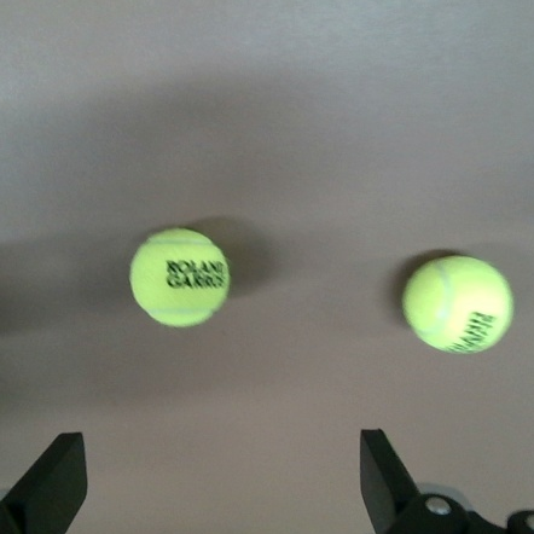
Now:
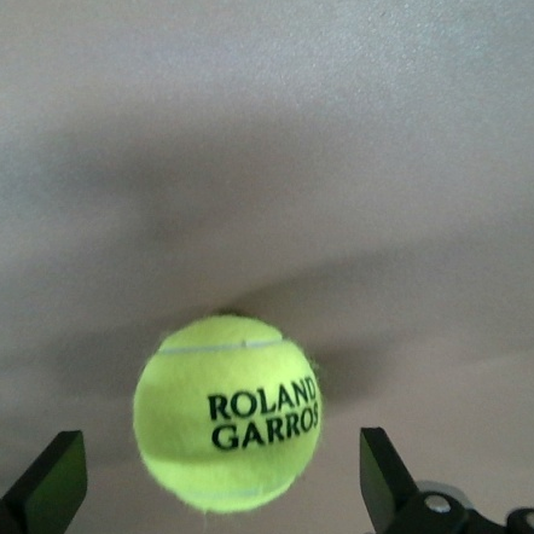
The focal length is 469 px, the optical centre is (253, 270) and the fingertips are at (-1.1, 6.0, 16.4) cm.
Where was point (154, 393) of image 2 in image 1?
[140, 260]
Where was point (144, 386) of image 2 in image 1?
[136, 257]
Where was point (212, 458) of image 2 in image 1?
[167, 291]
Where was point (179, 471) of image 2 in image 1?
[150, 297]
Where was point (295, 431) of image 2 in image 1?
[209, 285]
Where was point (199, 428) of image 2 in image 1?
[161, 276]
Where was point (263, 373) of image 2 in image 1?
[195, 255]
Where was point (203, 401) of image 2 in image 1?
[164, 264]
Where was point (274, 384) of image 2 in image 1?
[199, 260]
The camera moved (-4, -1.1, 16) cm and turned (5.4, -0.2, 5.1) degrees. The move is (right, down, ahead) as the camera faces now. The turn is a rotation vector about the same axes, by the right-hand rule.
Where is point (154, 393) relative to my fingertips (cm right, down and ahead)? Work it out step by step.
In image 1: (140, 260)
Lens distortion: small
Corrected for the turn = (140, 260) rotated by (-5.4, 0.2, -5.1) degrees = (143, 314)
Shift in y = 314 - 393 = -79 px
Pixels from centre = 314 - 270 = 44 px
Depth = (focal length · move down - pixels from centre · move ahead) / shift = (469 · (-1.1) - 44 · 16) / (-79) = (-515.9 - 704) / (-79) = -1219.9 / (-79) = 15.4 cm
Right of the camera = (x - centre x) · depth / focal length = (154 - 253) · 15.4 / 469 = -3.3 cm
Down from the camera = (y - centre y) · depth / focal length = (393 - 270) · 15.4 / 469 = 4.0 cm
Offset = (right, down, depth) - fingertips = (-3.3, 4.0, 15.4) - (-1.1, 6.0, 16.4) = (-2.2, -2.0, -1.0) cm
If I closed now, would that point be between the fingertips? no
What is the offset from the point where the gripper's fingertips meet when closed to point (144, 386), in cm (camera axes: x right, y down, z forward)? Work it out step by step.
In image 1: (136, 257)
Lens distortion: small
Corrected for the turn = (136, 257) rotated by (-5.4, 0.2, -5.1) degrees = (139, 312)
Shift in y = 312 - 386 = -74 px
Pixels from centre = 312 - 270 = 42 px
Depth = (focal length · move down - pixels from centre · move ahead) / shift = (469 · (-1.1) - 42 · 16) / (-74) = (-515.9 - 672) / (-74) = -1187.9 / (-74) = 16.1 cm
Right of the camera = (x - centre x) · depth / focal length = (144 - 253) · 16.1 / 469 = -3.7 cm
Down from the camera = (y - centre y) · depth / focal length = (386 - 270) · 16.1 / 469 = 4.0 cm
Offset = (right, down, depth) - fingertips = (-3.7, 4.0, 16.1) - (-1.1, 6.0, 16.4) = (-2.6, -2.0, -0.3) cm
If I closed now, would that point be between the fingertips? no
